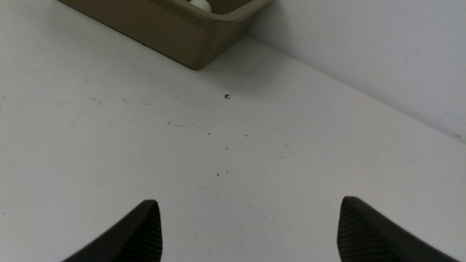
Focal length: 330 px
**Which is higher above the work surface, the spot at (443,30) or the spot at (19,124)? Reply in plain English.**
Of the spot at (443,30) and the spot at (19,124), the spot at (443,30) is higher.

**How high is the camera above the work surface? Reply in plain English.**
The lens's height over the work surface is 23.1 centimetres.

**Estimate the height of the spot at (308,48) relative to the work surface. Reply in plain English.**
Relative to the work surface, the height of the spot at (308,48) is 2.5 centimetres.

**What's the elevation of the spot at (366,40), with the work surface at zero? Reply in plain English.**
Relative to the work surface, the height of the spot at (366,40) is 7.7 centimetres.

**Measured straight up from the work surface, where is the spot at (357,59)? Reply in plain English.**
Measured up from the work surface, the spot at (357,59) is at 4.4 centimetres.

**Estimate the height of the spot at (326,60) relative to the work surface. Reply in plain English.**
Measured up from the work surface, the spot at (326,60) is at 1.9 centimetres.

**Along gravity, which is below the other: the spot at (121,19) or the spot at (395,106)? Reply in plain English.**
Of the spot at (121,19) and the spot at (395,106), the spot at (395,106) is lower.

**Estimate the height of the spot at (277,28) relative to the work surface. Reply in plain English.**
Relative to the work surface, the height of the spot at (277,28) is 3.4 centimetres.

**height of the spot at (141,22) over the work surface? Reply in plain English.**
Measured up from the work surface, the spot at (141,22) is at 3.5 centimetres.

